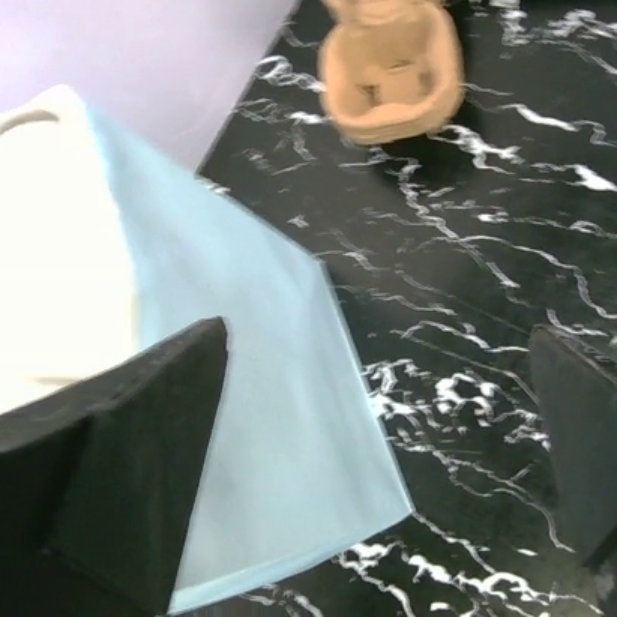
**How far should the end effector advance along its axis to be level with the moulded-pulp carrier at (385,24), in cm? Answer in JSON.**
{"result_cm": 36.2}

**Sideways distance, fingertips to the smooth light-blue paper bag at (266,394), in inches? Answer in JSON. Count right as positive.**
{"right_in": -2.3}

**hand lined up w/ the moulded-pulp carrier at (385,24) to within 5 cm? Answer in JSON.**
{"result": false}

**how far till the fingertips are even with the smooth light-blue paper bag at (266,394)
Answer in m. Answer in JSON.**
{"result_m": 0.054}

